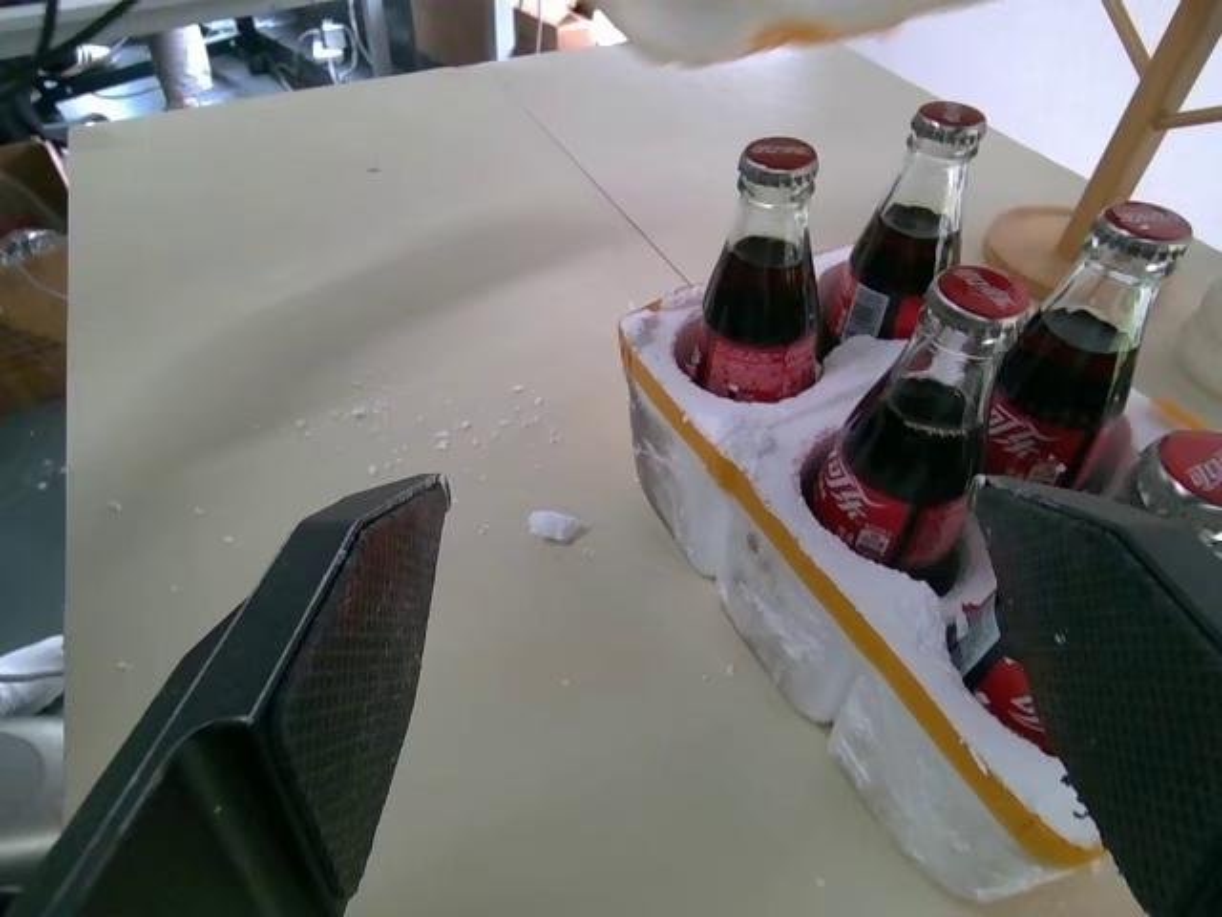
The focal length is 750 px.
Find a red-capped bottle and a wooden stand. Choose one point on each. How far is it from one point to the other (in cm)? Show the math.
Red-capped bottle: pixel (757, 339), depth ≈ 30.1 cm
Wooden stand: pixel (1033, 243), depth ≈ 55.4 cm
Offset across the image ≈ 28.3 cm
Depth offset = 55.4 - 30.1 = 25.3 cm
Straight-line distance = sqrt(offset across the image^2 + depth offset^2) = sqrt(28.3^2 + 25.3^2) = 38.0 cm
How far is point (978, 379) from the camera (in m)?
0.227
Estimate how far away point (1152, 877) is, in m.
0.068
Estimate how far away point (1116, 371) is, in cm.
25.5
